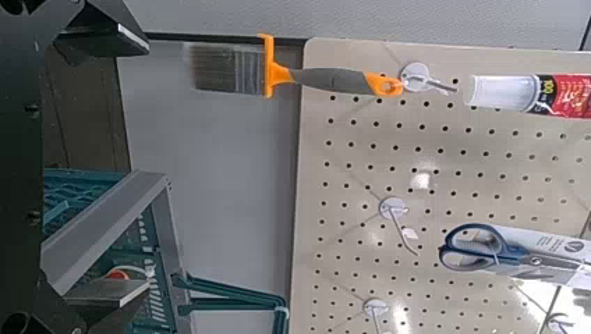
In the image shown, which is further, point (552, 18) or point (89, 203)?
point (552, 18)

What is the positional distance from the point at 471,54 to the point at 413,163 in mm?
143

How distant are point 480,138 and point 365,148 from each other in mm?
143

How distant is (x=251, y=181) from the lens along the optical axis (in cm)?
45.3

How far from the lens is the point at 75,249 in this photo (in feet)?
0.60

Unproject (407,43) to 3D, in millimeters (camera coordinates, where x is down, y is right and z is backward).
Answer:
(-147, 127, -348)

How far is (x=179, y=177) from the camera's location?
459mm

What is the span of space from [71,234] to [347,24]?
1.157 feet

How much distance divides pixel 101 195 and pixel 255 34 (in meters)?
0.26

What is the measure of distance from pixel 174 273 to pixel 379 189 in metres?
0.27

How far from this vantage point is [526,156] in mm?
384

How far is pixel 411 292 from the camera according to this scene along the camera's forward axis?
465mm

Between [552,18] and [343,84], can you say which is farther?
[552,18]

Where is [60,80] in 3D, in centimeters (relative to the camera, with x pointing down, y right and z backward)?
(-10.7, -27.8, -35.2)

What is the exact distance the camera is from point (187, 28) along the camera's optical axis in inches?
15.15

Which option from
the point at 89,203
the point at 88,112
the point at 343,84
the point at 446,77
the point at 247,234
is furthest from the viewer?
the point at 247,234

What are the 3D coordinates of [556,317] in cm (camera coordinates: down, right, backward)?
(22.7, 39.7, -46.1)

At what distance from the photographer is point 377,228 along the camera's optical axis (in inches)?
17.06

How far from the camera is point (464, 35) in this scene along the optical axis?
1.207 feet

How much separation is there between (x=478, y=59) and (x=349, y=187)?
8.55 inches

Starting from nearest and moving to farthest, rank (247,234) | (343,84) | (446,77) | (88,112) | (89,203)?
(89,203) → (343,84) → (446,77) → (88,112) → (247,234)

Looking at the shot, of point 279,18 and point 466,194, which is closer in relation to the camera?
point 279,18

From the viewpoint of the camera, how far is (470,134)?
0.38 metres
